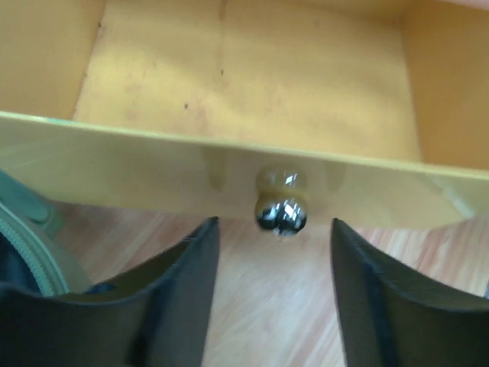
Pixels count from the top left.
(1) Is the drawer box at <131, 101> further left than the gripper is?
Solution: Yes
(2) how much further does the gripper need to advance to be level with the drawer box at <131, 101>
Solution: 7.1 centimeters
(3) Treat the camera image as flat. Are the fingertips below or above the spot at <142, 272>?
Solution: Above
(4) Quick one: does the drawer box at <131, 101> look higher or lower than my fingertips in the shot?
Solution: Higher
